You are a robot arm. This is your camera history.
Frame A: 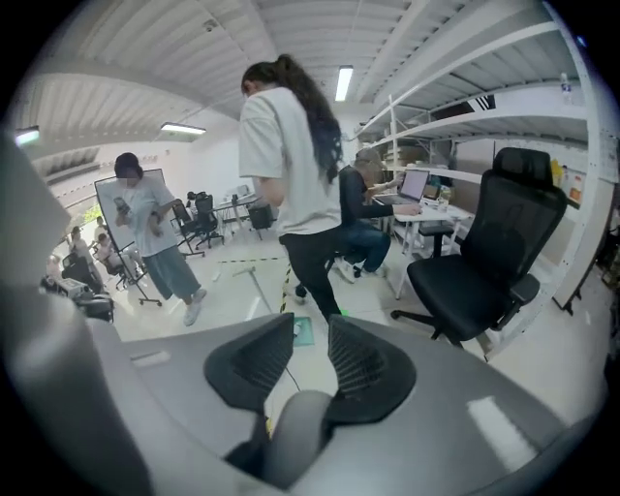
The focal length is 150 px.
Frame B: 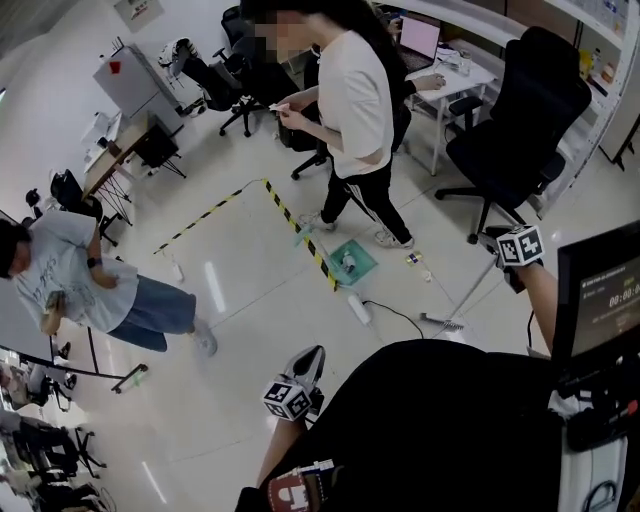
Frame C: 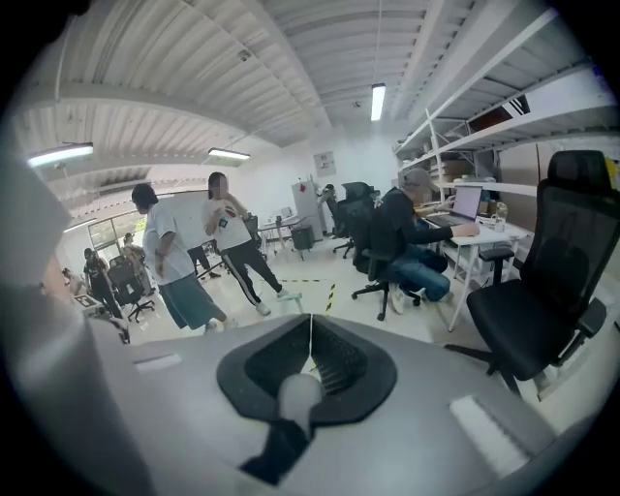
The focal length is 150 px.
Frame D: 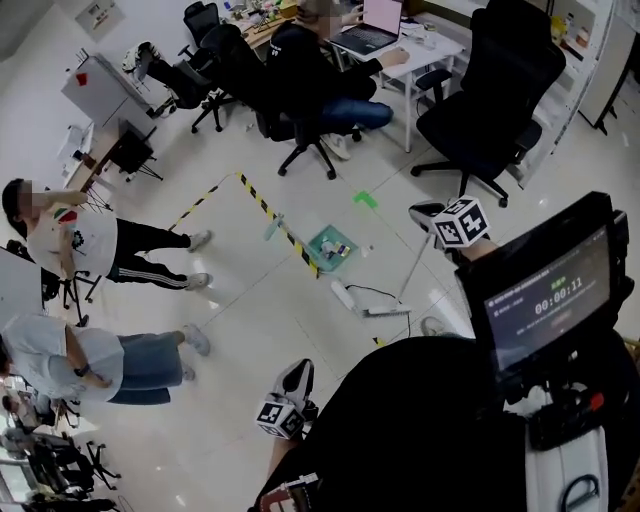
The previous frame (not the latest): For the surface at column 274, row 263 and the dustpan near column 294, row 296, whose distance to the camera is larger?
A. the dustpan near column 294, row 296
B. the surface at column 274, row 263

B.

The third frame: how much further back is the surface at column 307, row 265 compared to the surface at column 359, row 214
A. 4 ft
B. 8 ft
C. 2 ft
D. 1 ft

A.

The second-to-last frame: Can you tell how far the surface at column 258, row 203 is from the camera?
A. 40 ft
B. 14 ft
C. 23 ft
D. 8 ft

B.

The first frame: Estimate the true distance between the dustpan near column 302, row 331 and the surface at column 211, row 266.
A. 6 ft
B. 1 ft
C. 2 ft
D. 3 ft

A.

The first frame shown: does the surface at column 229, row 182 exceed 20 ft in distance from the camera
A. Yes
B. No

B.

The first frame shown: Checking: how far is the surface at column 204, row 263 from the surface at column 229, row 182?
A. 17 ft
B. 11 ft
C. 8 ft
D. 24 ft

C.

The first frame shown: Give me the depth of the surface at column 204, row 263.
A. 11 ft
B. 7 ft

B.

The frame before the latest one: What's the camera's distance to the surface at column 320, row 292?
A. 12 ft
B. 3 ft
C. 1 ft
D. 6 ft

D.

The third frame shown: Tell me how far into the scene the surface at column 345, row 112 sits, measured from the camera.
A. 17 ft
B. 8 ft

B.

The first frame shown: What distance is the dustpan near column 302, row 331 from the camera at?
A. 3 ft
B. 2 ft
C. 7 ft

A.

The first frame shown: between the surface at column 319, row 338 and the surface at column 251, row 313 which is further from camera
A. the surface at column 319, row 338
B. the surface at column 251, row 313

B.

